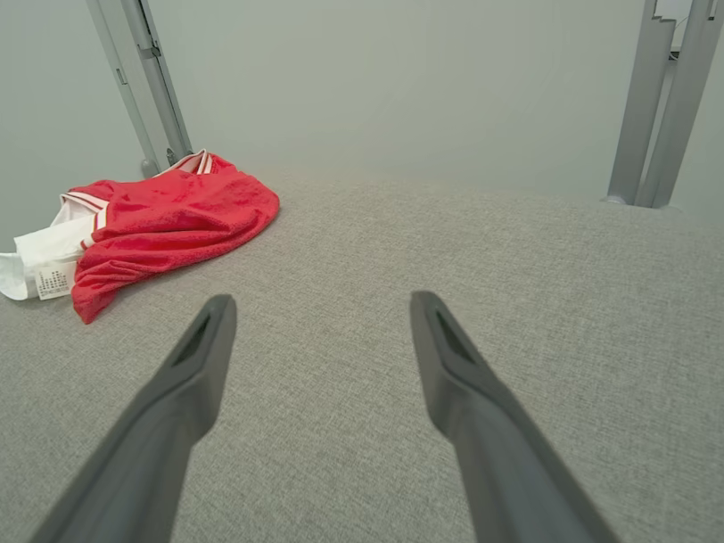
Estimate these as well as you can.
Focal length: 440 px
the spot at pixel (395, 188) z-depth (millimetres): 469
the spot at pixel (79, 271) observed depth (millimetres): 342
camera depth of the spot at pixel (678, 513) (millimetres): 178
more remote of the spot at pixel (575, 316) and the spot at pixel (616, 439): spot at pixel (575, 316)
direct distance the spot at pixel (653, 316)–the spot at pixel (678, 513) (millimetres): 117
